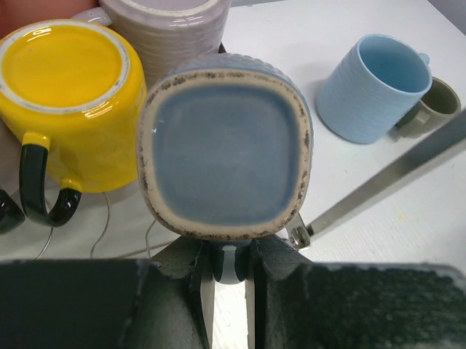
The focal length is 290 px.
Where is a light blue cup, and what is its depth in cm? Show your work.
Pixel: (358, 90)
Endpoints: (343, 59), (403, 115)
Span in pixels = sqrt((403 - 343)^2 + (115 - 59)^2) = 82 px
Physical span: about 9.1 cm
Depth = focal length * physical span / span in pixels = 290 * 9.1 / 82 = 32.2 cm
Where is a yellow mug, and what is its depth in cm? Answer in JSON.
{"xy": [73, 91], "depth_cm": 15.3}
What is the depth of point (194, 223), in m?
0.075
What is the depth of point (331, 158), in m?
0.336
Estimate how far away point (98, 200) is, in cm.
25.7
